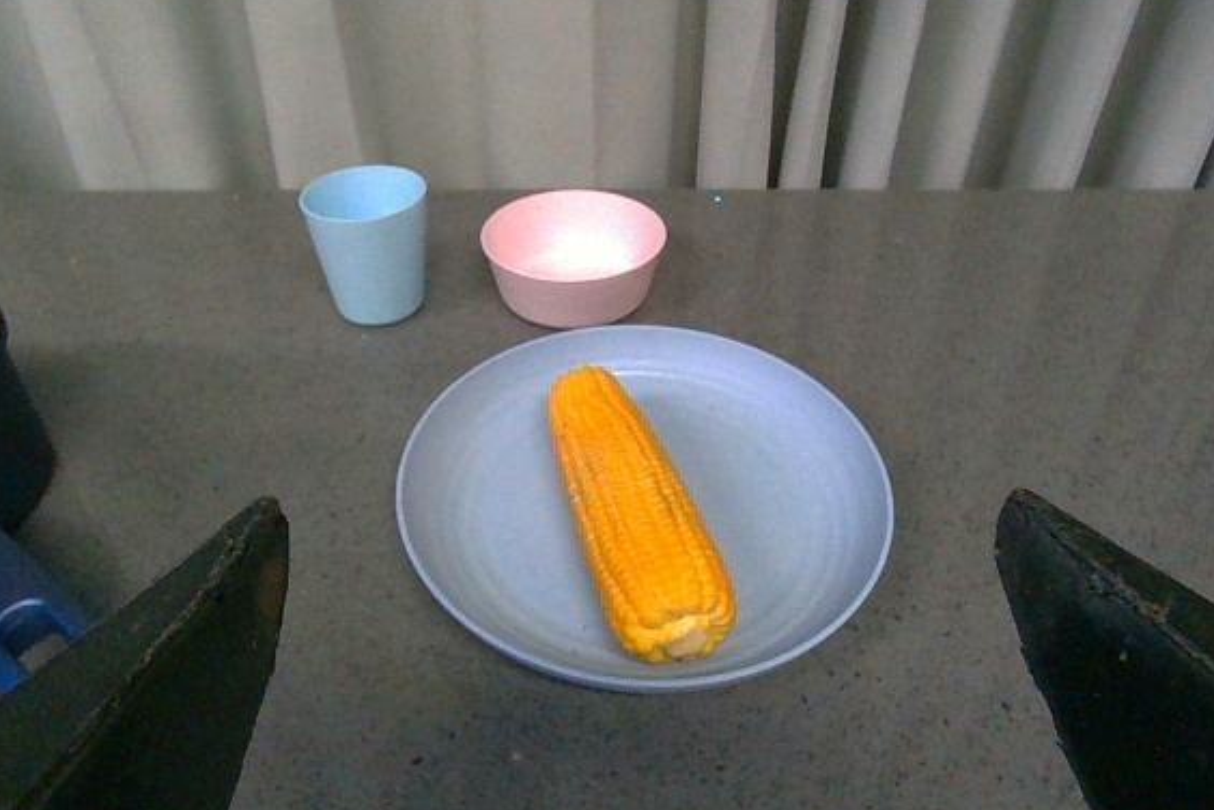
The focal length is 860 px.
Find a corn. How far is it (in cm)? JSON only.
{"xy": [651, 552], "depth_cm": 34.0}
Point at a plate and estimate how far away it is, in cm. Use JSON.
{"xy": [780, 466], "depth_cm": 43.2}
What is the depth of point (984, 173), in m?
0.750
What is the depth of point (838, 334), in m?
0.545
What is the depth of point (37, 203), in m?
0.728
